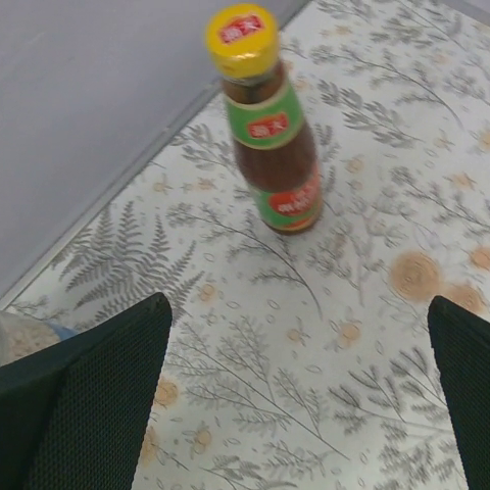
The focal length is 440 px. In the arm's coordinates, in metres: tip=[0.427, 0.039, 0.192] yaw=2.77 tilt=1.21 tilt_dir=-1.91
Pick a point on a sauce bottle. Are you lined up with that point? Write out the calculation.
Sauce bottle: at (274, 138)
Spot straight below the gripper: (323, 358)
Gap right in the image ≈ -0.020 m
Gap up in the image ≈ 0.102 m
Image right, in the arm's axes = (cos(yaw), sin(yaw)) = (cos(2.77), sin(2.77)) = (-0.932, 0.363)
Image up, in the arm's axes = (-sin(yaw), cos(yaw)) = (-0.363, -0.932)
Move = gap right × image right + gap up × image up = -0.020 × (-0.932, 0.363) + 0.102 × (-0.363, -0.932) = (-0.018, -0.102) m
Goal = tip + move = (0.427, 0.039) + (-0.018, -0.102) = (0.409, -0.063) m
Length of the move = √((-0.018)² + (-0.102)²) = 0.104 m
Lined up (within 0.02 m)? 0.104 ≥ 0.02, so no
